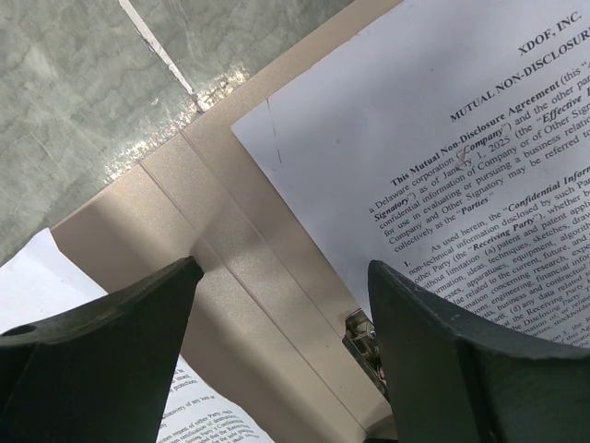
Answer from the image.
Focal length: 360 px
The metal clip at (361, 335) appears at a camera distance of 16 centimetres.
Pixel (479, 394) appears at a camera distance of 6 centimetres.
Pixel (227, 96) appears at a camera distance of 13 centimetres.
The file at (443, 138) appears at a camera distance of 13 centimetres.
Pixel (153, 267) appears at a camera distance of 15 centimetres.
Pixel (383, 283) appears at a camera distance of 12 centimetres.
